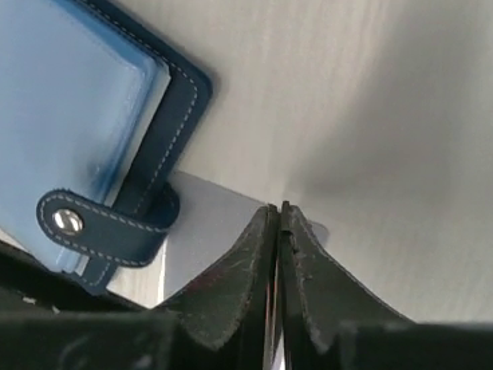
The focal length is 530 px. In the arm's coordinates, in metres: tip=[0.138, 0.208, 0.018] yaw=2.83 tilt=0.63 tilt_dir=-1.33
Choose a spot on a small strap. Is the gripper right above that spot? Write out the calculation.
Small strap: pixel (79, 223)
Where the gripper would land: (291, 203)
Error right in the picture ≈ -0.057 m
Error up in the picture ≈ -0.005 m
Picture right, in the arm's axes = (cos(yaw), sin(yaw)) = (cos(2.83), sin(2.83)) = (-0.952, 0.307)
Picture up, in the arm's axes = (-sin(yaw), cos(yaw)) = (-0.307, -0.952)
Move = error right · picture right + error up · picture up = -0.057 · (-0.952, 0.307) + (-0.005) · (-0.307, -0.952) = (0.056, -0.013) m
Goal = tip + move = (0.138, 0.208) + (0.056, -0.013) = (0.194, 0.195) m
Distance to move = √(0.056² + (-0.013)²) = 0.057 m
Lined up (within 0.02 m)? 0.057 ≥ 0.02, so no
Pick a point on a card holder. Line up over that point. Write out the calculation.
Card holder: pixel (11, 81)
Where the gripper would land: (291, 203)
Error right in the picture ≈ -0.088 m
Error up in the picture ≈ 0.033 m
Picture right, in the arm's axes = (cos(yaw), sin(yaw)) = (cos(2.83), sin(2.83)) = (-0.952, 0.307)
Picture up, in the arm's axes = (-sin(yaw), cos(yaw)) = (-0.307, -0.952)
Move = error right · picture right + error up · picture up = -0.088 · (-0.952, 0.307) + 0.033 · (-0.307, -0.952) = (0.074, -0.058) m
Goal = tip + move = (0.138, 0.208) + (0.074, -0.058) = (0.212, 0.150) m
Distance to move = √(0.074² + (-0.058)²) = 0.094 m
Lined up before the move (within 0.02 m)? 0.094 ≥ 0.02, so no
